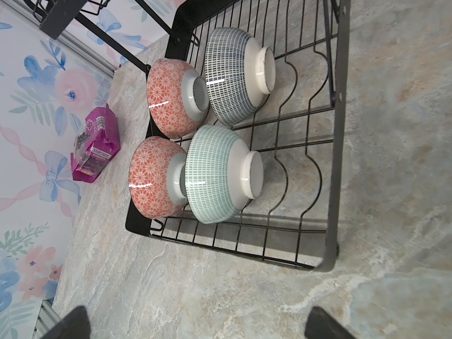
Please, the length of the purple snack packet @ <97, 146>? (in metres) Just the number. 0.196
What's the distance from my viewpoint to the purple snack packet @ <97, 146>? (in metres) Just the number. 0.574
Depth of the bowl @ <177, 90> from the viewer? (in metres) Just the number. 0.335
